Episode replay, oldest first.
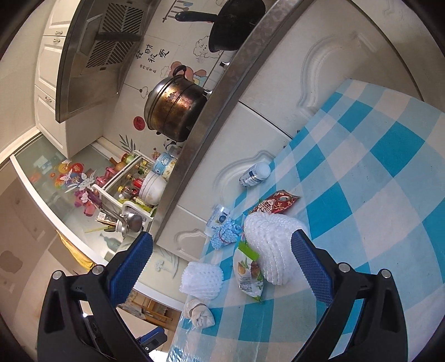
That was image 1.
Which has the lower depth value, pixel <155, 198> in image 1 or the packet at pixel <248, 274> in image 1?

the packet at pixel <248, 274> in image 1

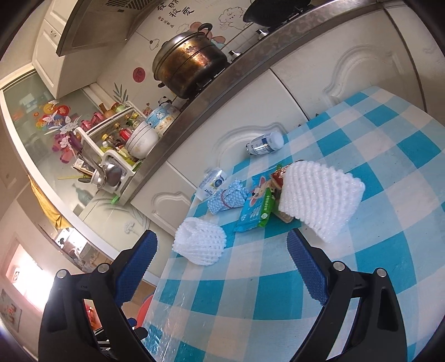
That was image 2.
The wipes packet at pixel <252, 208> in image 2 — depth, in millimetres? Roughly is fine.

266mm

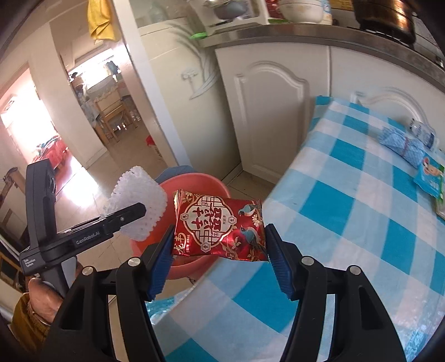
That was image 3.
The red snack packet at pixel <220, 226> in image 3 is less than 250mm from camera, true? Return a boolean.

true

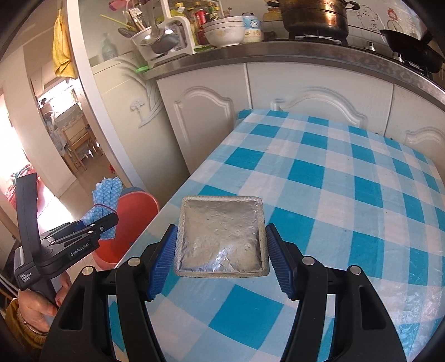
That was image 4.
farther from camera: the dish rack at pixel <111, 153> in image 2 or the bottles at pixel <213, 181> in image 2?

the dish rack

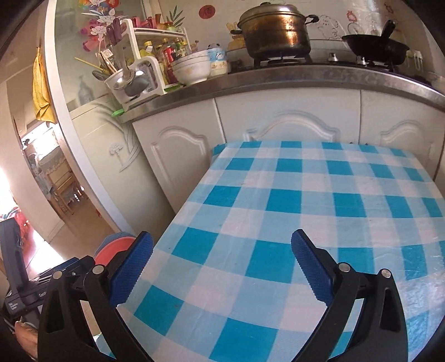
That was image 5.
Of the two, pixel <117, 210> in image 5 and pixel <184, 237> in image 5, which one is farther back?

pixel <117, 210> in image 5

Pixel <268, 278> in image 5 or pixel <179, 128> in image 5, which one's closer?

pixel <268, 278> in image 5

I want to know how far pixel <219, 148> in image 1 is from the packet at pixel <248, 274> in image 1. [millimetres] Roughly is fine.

330mm

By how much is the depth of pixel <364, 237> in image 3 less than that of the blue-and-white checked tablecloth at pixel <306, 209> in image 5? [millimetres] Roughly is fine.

113mm

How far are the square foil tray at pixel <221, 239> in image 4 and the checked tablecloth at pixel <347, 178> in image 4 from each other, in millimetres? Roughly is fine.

240mm

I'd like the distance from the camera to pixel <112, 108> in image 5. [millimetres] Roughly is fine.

595mm

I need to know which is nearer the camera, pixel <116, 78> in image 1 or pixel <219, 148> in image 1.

pixel <219, 148> in image 1

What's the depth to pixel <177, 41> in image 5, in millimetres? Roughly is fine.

566mm

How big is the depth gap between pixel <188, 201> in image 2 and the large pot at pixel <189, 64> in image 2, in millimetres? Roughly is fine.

186mm

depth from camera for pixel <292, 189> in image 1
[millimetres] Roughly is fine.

265mm

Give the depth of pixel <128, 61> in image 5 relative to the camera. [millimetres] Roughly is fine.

432mm

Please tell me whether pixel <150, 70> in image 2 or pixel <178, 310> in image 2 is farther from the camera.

pixel <150, 70> in image 2

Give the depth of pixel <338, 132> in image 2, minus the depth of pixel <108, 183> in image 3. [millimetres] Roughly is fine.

-1169mm

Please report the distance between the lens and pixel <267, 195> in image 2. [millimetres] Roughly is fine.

242mm

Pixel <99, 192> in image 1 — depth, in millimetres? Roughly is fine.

683mm

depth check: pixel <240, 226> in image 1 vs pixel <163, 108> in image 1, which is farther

pixel <163, 108> in image 1

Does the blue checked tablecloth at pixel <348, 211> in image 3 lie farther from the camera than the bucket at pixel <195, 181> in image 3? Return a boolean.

false

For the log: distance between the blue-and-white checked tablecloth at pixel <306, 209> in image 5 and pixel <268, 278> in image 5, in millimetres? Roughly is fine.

125mm

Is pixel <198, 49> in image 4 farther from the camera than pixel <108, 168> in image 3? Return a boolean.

false

